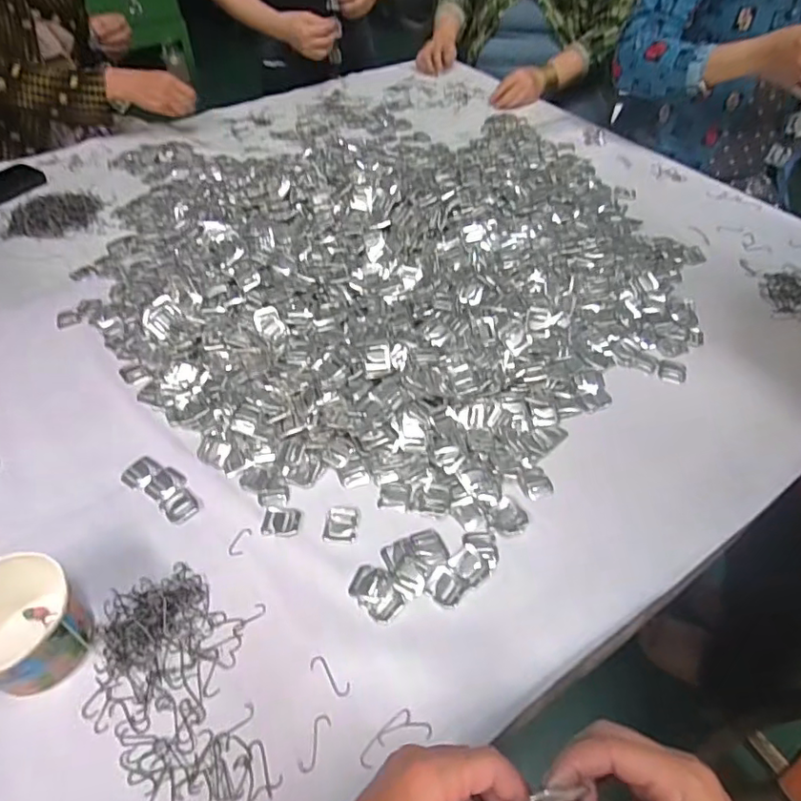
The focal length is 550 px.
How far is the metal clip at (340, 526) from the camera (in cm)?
54.0
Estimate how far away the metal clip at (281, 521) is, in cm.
54.2
